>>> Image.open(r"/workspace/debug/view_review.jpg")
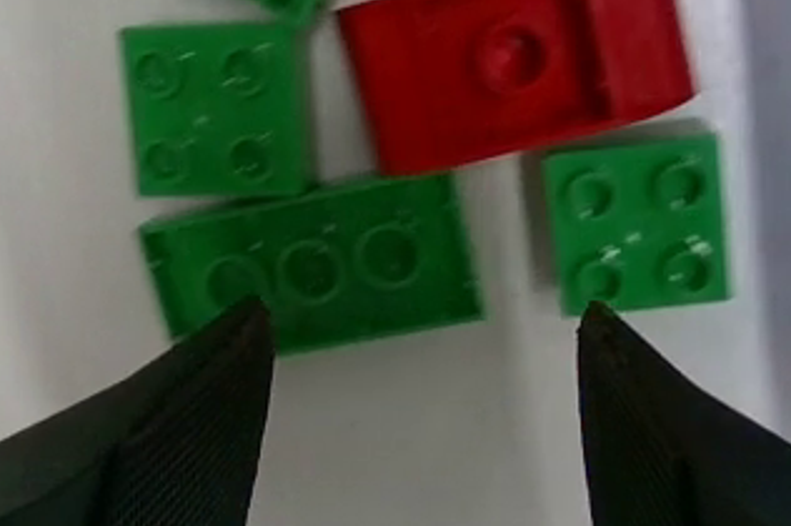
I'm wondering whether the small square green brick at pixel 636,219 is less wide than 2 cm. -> no
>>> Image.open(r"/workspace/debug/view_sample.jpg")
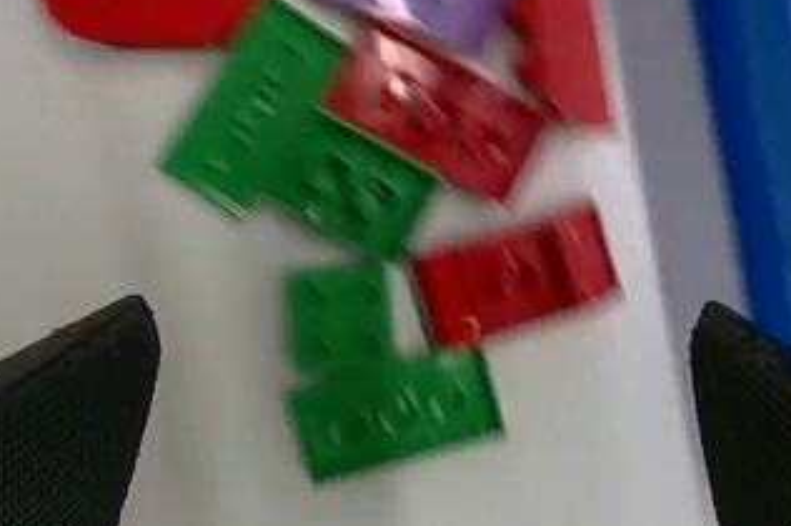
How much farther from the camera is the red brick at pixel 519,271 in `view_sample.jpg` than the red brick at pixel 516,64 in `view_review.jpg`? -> 12.8 cm
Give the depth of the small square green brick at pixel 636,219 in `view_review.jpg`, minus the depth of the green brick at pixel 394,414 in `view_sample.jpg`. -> -13.3 cm
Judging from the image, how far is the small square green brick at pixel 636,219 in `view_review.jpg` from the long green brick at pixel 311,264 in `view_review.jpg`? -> 6.4 cm
